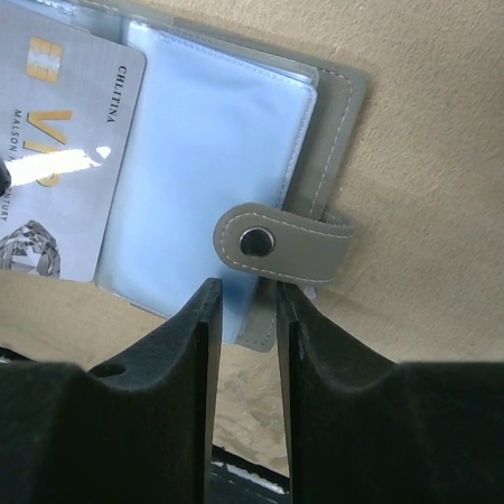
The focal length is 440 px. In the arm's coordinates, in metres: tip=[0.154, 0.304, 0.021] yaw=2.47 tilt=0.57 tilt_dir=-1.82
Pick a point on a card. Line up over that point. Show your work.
Card: pixel (37, 94)
Spot straight below the gripper: (249, 287)
Offset right in the image ≈ -0.063 m
Offset up in the image ≈ 0.063 m
Image right, in the arm's axes = (cos(yaw), sin(yaw)) = (cos(2.47), sin(2.47)) = (-0.783, 0.622)
Image up, in the arm's axes = (-sin(yaw), cos(yaw)) = (-0.622, -0.783)
Move = offset right * image right + offset up * image up = -0.063 * (-0.783, 0.622) + 0.063 * (-0.622, -0.783) = (0.010, -0.089) m
Goal = tip + move = (0.154, 0.304) + (0.010, -0.089) = (0.164, 0.215) m
Distance to move = sqrt(0.010^2 + (-0.089)^2) = 0.090 m
Lined up already (within 0.02 m)? 0.090 >= 0.02, so no
